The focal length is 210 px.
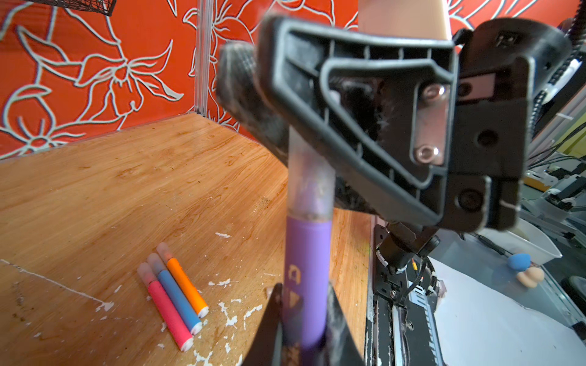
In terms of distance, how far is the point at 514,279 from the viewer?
1.837ft

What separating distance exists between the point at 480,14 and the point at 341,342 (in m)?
0.720

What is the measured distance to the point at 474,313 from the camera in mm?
427

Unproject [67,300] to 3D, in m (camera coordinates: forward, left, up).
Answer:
(0.257, 0.288, -0.146)

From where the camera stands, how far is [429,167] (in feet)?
0.236

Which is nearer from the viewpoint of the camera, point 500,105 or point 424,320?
point 500,105

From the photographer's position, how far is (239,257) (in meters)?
0.369

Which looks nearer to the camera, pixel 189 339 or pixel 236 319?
pixel 189 339

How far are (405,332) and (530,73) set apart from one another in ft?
1.354

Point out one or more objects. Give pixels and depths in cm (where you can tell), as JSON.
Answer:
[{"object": "clear cap", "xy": [311, 190]}, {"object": "orange pen", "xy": [186, 285], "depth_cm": 29.7}, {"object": "pink pen", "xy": [168, 312], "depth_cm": 26.7}, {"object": "purple pen", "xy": [307, 253], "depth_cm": 6.2}]

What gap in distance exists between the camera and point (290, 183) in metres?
0.062

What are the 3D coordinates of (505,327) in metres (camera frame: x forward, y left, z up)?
(0.424, -0.428, -0.293)

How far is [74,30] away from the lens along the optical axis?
0.425 meters

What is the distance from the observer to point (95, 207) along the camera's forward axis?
36.2 centimetres

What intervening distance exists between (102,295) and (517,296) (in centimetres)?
84.7

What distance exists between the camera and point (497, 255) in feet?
2.050

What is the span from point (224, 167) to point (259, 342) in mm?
539

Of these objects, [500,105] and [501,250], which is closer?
[500,105]
